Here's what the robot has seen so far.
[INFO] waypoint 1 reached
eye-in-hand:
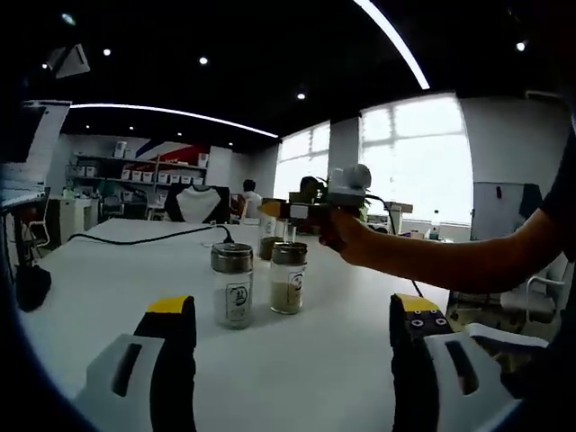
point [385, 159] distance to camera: 2.4 m
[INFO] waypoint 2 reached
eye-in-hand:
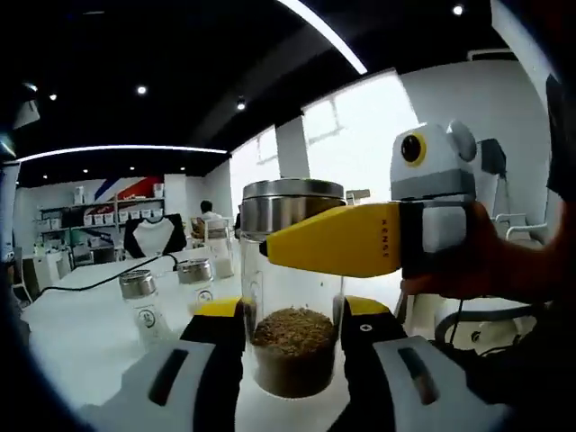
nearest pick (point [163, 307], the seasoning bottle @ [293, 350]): The seasoning bottle @ [293, 350]
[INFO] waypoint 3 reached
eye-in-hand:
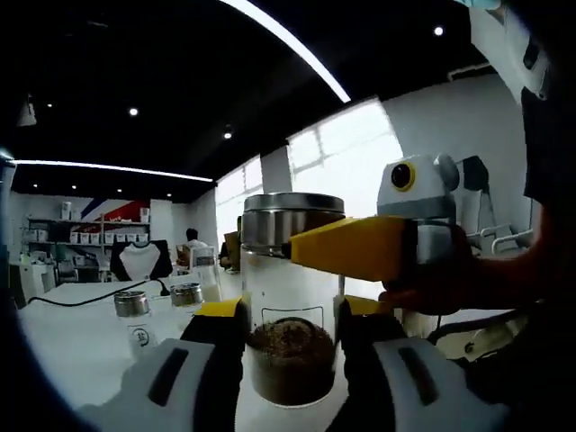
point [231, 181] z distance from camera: 4.0 m
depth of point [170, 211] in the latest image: 4.5 m
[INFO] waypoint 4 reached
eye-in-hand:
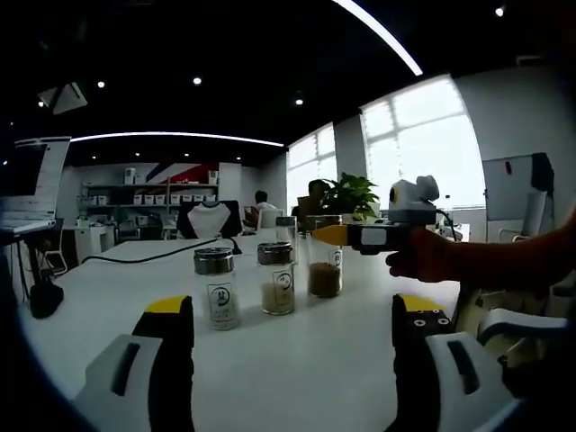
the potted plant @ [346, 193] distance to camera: 1.0 m
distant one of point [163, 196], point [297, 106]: Point [163, 196]
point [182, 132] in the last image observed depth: 3.0 m
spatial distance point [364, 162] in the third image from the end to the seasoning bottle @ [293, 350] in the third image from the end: 2.5 m
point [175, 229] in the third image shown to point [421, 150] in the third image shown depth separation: 2.7 m
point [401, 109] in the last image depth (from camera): 2.1 m
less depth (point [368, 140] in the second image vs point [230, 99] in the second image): Point [368, 140] in the second image
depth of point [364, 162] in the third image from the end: 2.3 m
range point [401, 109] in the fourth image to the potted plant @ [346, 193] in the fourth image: 2.2 m
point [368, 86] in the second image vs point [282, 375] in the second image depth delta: 2.0 m
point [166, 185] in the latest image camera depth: 4.0 m
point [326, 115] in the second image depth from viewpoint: 2.6 m
